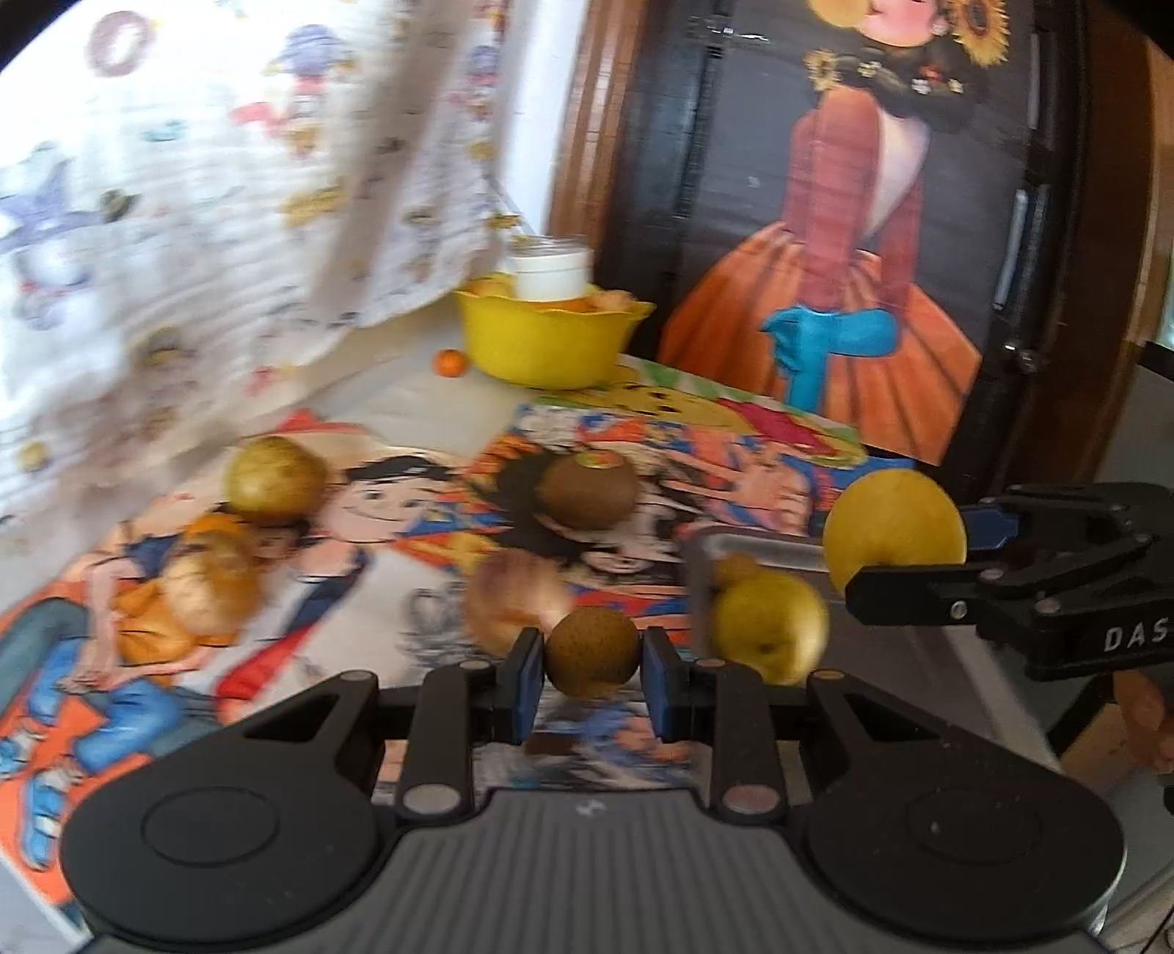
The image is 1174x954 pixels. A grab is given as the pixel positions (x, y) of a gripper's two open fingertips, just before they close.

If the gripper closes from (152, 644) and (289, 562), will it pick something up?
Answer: Yes

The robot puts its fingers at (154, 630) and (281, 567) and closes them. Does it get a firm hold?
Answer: Yes

